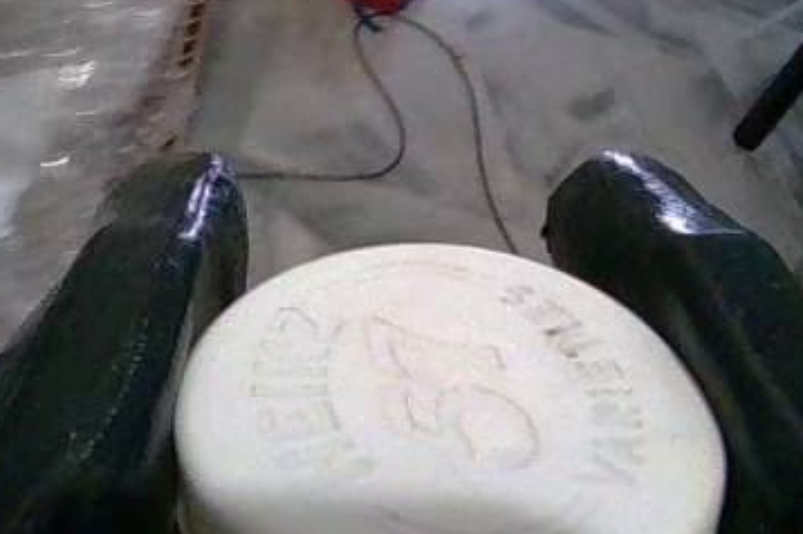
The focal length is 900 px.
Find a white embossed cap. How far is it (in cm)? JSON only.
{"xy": [454, 470], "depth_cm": 5.8}
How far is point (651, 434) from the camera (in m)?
0.06
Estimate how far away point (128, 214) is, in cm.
7.9
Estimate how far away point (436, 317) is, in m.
0.07
